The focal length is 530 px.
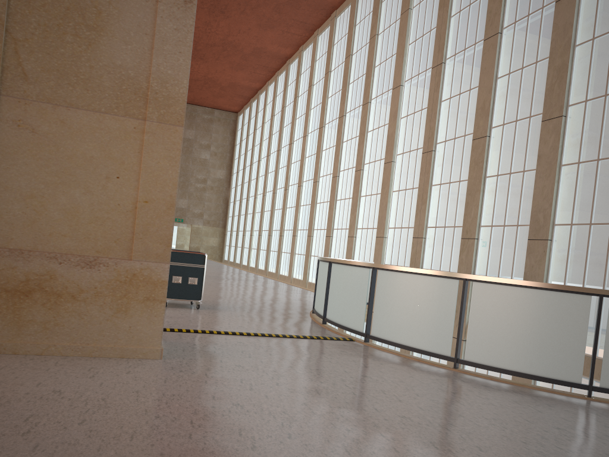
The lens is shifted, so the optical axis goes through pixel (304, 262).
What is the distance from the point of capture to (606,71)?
45.0 feet

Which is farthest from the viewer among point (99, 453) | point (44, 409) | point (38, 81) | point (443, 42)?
point (443, 42)

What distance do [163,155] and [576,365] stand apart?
7333 mm

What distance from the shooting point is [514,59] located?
17.2 metres

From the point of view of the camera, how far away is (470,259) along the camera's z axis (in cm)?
1809

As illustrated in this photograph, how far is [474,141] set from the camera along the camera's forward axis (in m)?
18.5

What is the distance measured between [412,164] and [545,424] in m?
17.3

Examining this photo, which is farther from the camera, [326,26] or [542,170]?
[326,26]

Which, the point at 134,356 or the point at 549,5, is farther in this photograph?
the point at 549,5

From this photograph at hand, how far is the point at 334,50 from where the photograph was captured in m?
33.3

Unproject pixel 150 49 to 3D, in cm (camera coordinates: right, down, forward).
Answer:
(-227, -314, 773)

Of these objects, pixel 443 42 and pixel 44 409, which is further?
pixel 443 42

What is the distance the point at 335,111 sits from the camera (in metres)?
32.1

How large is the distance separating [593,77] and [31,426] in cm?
1527

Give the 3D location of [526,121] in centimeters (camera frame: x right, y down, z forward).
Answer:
(689, -439, 1637)

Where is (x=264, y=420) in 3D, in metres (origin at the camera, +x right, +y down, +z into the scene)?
(-0.42, 1.69, 5.64)

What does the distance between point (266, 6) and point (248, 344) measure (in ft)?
98.5

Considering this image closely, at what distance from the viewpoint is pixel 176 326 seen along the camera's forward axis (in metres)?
11.1

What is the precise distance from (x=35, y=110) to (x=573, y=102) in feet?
44.7

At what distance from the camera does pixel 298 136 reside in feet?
127

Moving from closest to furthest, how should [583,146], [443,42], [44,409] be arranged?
[44,409], [583,146], [443,42]

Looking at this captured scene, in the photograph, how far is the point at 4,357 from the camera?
7.10 meters

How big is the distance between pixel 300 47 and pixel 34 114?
35.9m
